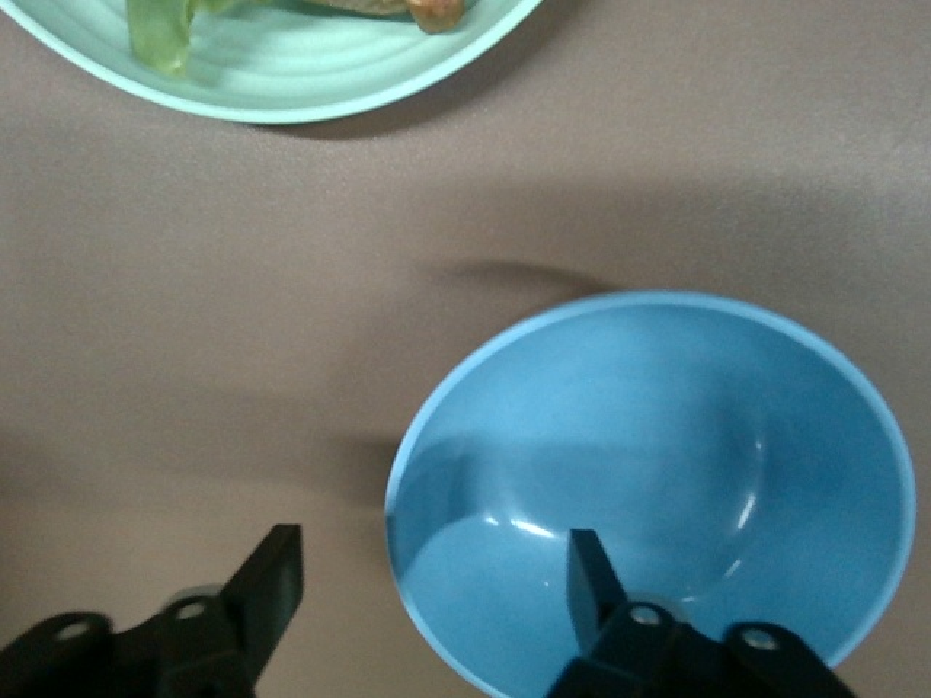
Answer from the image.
[request] From the camera's view, to reach the blue bowl located at <690, 428>, which way must the green plate located at <285, 61> travel horizontally?
[reply] right
[request] The blue bowl located at <690, 428> is the goal: which vertical direction on screen gets the green plate located at <285, 61> there?
[reply] down
[request] In the direction the gripper is pointing, would moving 1 centimetre leave the fingertips short of the blue bowl located at <690, 428>?
[reply] Yes.
